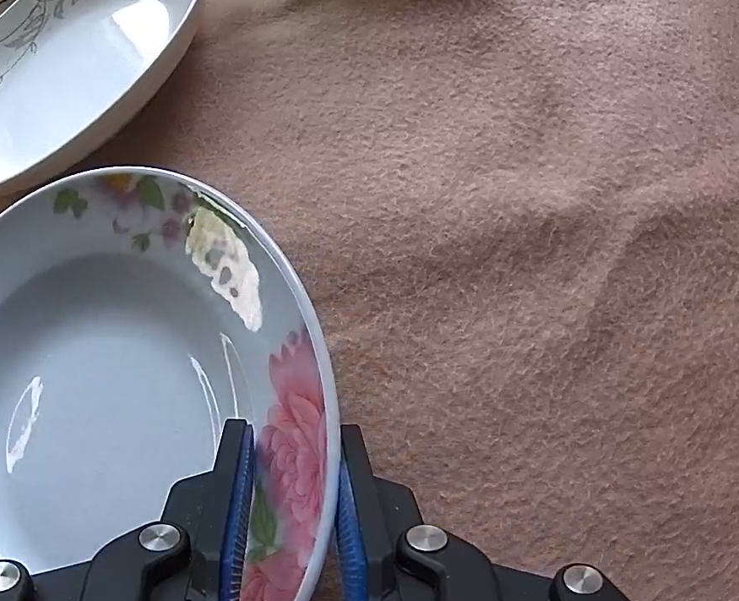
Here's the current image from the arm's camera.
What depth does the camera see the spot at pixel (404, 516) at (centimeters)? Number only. 8.8
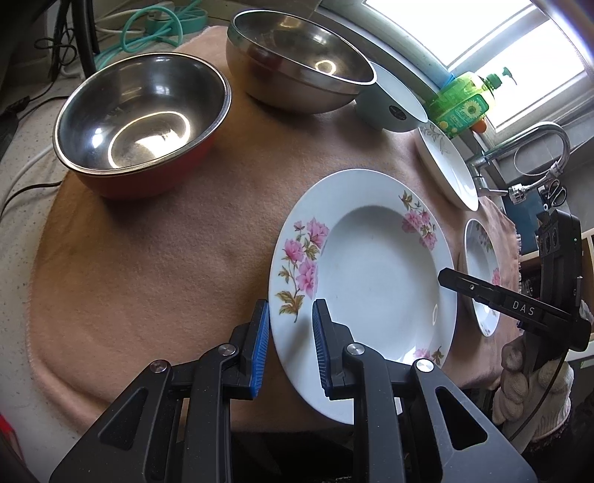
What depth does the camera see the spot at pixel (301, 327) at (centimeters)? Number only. 12.3
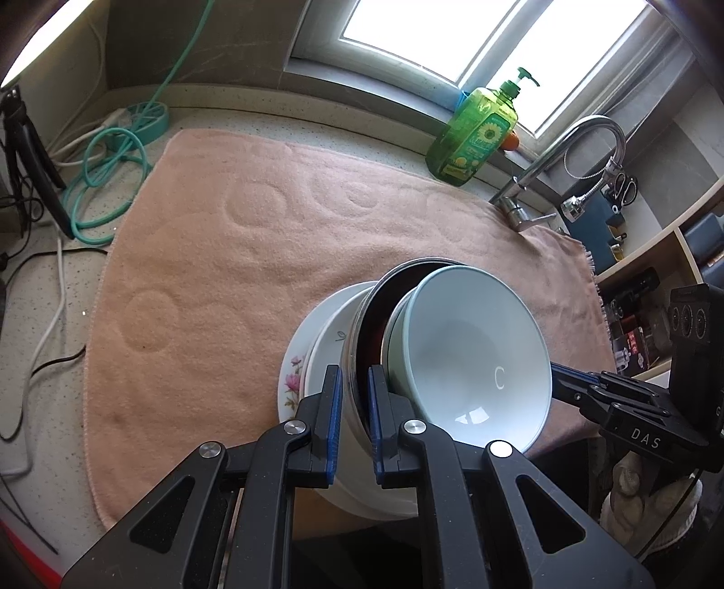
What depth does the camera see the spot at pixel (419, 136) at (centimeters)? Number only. 47.0
